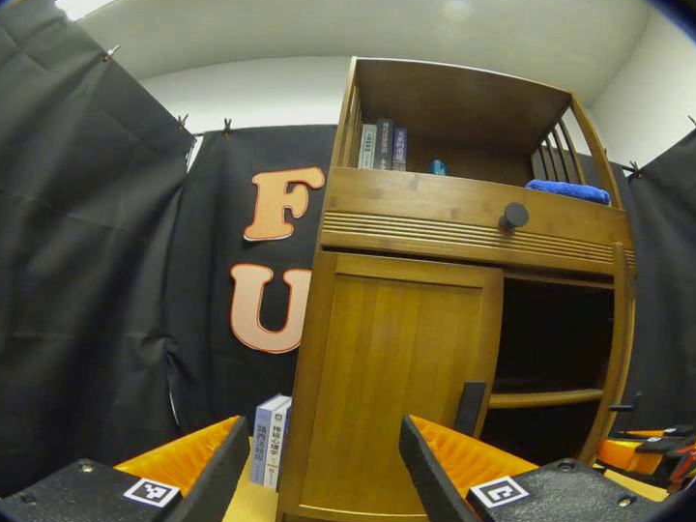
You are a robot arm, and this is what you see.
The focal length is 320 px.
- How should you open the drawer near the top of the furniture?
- Grip its knob and pull gently.
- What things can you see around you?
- I can see a cabinet, some books, a blue cloth, large letters on a dark curtain, and my own gripper fingers.
- Please tell me the depth of the round knob at (x=513, y=215) as seen from the camera. Tell me briefly.
- 0.364 m from the camera.
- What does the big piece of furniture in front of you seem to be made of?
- It seems to be made of wood.
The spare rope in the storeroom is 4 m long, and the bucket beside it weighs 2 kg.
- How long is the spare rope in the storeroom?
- The spare rope is 4 m long.
- depth check: the wooden shoe cabinet at (x=466, y=206) vs the dark upright handle at (x=470, y=407), which is farther
Tell me briefly.
- The wooden shoe cabinet is the farther one.
- If I drew a straight line from the dark upright handle at (x=470, y=407) to the shelf at (x=548, y=396), how long would it be? Tell me briefly.
- Somewhere around 0.154 m.
